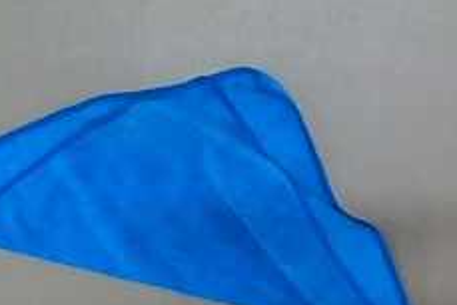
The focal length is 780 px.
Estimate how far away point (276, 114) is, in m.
0.534
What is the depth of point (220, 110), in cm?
52.9
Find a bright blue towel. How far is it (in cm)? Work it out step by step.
Position in the image: (186, 186)
Edges: (204, 297), (273, 79)
Span in the image = sqrt((273 - 204)^2 + (297 - 79)^2) = 229 px
True span: about 16.3 cm
Depth = focal length * true span / span in the image = 780 * 16.3 / 229 = 55.5 cm
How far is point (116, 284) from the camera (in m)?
0.556
